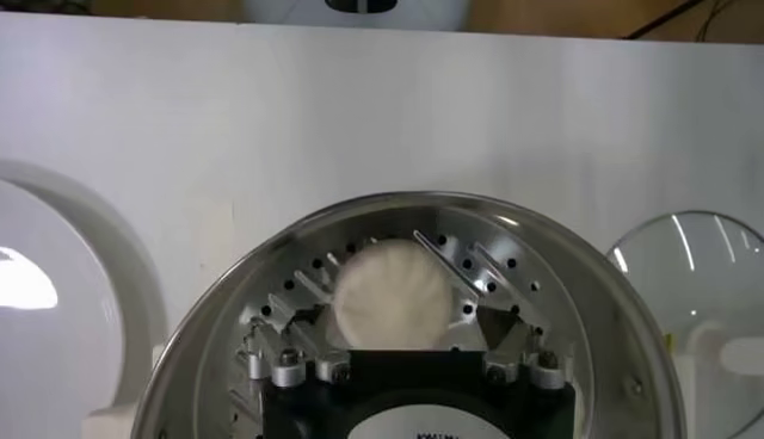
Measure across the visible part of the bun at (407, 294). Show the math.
Actual size: about 7.2 cm
Endpoints: (334, 294), (453, 294)
Size in pixels = 453 - 334 = 119 px
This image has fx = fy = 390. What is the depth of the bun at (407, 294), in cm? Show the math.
Distance = focal length * actual size / size in pixels = 390 * 7.2 / 119 = 23.6 cm
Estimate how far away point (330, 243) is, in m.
0.257
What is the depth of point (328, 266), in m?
0.260
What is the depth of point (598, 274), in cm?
21.1
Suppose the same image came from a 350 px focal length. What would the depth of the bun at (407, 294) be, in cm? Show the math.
Distance = focal length * actual size / size in pixels = 350 * 7.2 / 119 = 21.2 cm
